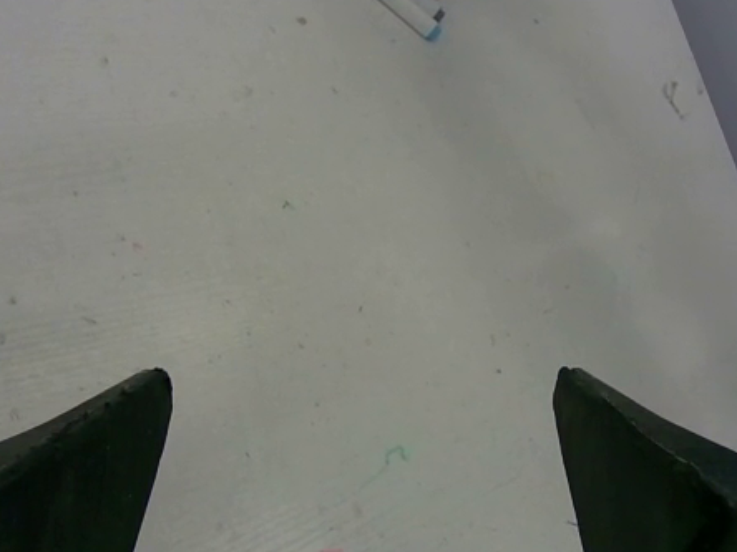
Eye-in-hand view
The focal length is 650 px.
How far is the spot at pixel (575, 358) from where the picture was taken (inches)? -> 17.9 in.
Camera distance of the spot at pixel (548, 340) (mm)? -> Estimated at 444 mm.
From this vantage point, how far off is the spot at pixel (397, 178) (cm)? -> I'd estimate 40.5 cm.
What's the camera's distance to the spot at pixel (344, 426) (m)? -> Roughly 0.337 m from the viewpoint.
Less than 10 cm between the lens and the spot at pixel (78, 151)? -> no
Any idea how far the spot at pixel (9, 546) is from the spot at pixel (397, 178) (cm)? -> Approximately 33.9 cm.
